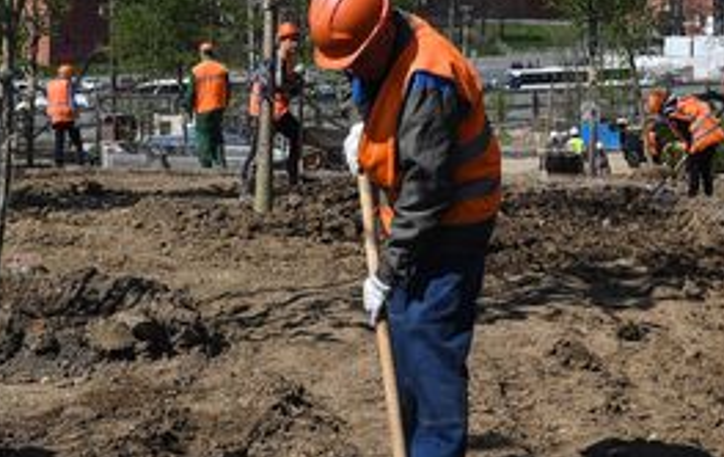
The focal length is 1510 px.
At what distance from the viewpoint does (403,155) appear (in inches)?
176

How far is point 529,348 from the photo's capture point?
7.30 meters

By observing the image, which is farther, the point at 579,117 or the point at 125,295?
the point at 579,117

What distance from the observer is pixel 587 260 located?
32.4 feet

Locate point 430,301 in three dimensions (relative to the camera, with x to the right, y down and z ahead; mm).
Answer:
(206, 219, 4586)

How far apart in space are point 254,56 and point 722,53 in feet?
203

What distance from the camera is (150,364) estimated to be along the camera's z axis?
6.81m

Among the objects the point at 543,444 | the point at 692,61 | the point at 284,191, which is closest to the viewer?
the point at 543,444

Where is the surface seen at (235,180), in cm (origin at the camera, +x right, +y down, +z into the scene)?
(-128, -49, 1528)

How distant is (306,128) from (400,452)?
1318 cm

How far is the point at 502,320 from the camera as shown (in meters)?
7.92

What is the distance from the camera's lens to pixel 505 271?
939cm

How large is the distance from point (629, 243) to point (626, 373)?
3.78 metres

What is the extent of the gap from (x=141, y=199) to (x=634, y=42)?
78.7 feet

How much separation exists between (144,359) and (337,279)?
2.08 metres

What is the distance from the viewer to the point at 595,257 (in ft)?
32.7

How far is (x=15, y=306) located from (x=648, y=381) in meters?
3.03

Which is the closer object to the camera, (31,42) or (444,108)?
(444,108)

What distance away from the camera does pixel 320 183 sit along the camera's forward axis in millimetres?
14502

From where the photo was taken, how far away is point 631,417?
6.23 m

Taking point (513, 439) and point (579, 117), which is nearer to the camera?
point (513, 439)

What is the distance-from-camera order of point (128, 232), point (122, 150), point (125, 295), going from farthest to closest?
point (122, 150), point (128, 232), point (125, 295)

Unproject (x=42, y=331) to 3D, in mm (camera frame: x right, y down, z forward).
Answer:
(-1468, 474, 6924)
